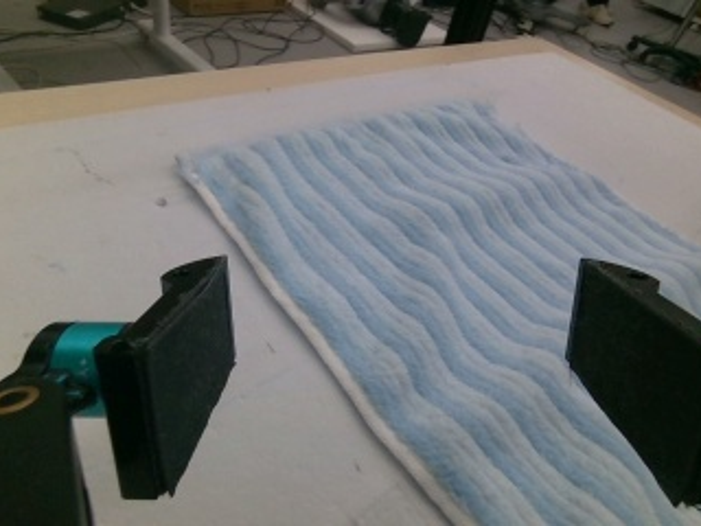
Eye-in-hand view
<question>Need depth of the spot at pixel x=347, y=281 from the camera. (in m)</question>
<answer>The spot at pixel x=347, y=281 sits about 0.223m away.</answer>
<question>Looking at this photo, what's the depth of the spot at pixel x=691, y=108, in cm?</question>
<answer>Approximately 253.9cm.</answer>
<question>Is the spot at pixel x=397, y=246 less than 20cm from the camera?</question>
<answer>no</answer>
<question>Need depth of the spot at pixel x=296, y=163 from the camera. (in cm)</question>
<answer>Looks like 28.6cm.</answer>
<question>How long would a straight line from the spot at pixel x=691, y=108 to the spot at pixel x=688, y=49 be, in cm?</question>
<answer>The distance is about 85.5cm.</answer>
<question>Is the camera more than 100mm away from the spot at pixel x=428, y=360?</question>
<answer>yes</answer>
